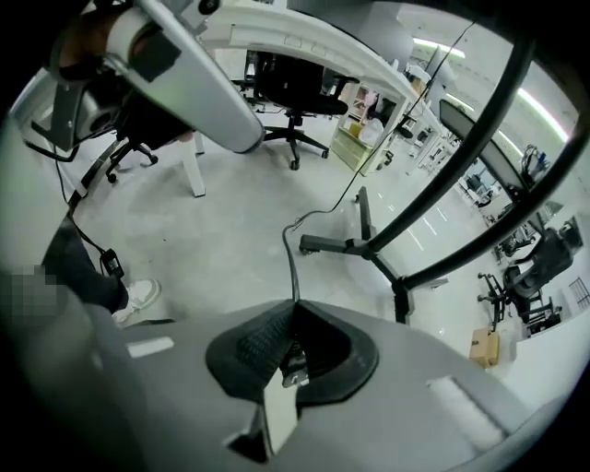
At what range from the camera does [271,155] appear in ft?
3.028

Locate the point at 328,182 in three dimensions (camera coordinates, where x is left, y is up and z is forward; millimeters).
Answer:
(-208, 347, 887)

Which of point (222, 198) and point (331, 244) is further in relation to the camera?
point (222, 198)

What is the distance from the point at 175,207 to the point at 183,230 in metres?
0.156

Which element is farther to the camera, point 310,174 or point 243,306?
point 310,174

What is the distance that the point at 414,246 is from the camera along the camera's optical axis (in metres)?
0.768

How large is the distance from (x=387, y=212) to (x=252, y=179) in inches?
36.30

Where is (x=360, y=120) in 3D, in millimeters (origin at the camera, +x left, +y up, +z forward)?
(-1623, 2916, 2796)

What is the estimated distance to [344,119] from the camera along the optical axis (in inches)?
40.19

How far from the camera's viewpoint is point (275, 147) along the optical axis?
1.001m

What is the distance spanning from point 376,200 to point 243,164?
94.7 cm

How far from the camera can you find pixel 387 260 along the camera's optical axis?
0.648 meters

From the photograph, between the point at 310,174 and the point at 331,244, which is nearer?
the point at 331,244

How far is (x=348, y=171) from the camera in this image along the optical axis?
1.063m

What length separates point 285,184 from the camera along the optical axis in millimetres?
765

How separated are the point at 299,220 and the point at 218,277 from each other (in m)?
0.414

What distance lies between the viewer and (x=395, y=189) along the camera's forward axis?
1139 mm
